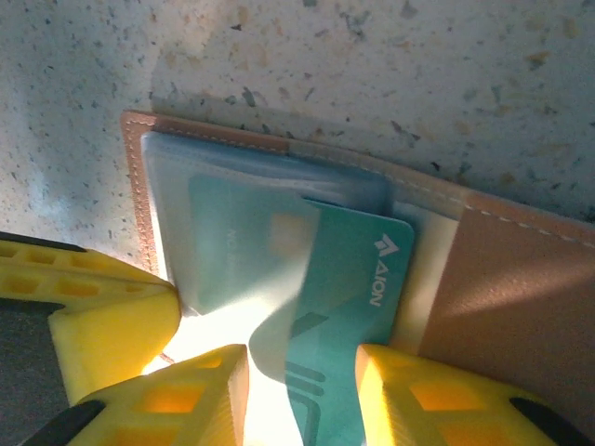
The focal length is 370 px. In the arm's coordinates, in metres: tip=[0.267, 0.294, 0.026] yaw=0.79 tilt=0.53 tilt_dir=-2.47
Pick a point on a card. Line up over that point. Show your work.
Card: at (358, 269)
Spot straight below the gripper: (314, 349)
Error right in the picture ≈ 0.010 m
Error up in the picture ≈ 0.027 m
Picture right, in the arm's axes = (cos(yaw), sin(yaw)) = (cos(0.79), sin(0.79)) = (0.704, 0.710)
Picture up, in the arm's axes = (-sin(yaw), cos(yaw)) = (-0.710, 0.704)
Move = error right × picture right + error up × picture up = 0.010 × (0.704, 0.710) + 0.027 × (-0.710, 0.704) = (-0.012, 0.026) m
New position = tip + move = (0.267, 0.294) + (-0.012, 0.026) = (0.255, 0.320) m
Length of the move = √((-0.012)² + 0.026²) = 0.029 m
Lined up to begin with (within 0.02 m)? 0.029 ≥ 0.02, so no
